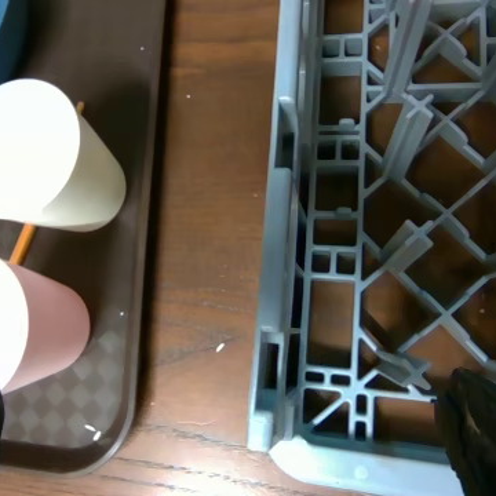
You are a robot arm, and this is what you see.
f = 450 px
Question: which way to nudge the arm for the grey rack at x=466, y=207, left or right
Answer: right

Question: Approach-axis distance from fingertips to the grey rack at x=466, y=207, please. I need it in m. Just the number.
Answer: 0.166

